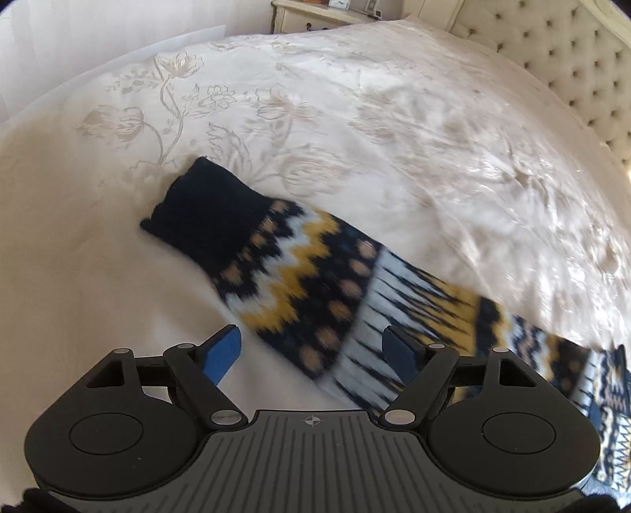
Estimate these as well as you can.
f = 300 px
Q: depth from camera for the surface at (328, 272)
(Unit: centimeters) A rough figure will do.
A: About 18 cm.
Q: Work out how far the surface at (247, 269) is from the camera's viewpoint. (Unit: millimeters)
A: The depth is 169 mm.
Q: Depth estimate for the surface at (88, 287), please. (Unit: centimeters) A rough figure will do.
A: 13 cm or so.
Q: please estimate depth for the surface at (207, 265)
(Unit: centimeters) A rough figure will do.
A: Around 16 cm.
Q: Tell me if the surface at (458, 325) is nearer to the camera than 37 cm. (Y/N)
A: Y
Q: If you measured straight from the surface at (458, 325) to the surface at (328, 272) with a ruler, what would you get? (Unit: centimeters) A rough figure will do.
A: About 10 cm apart.
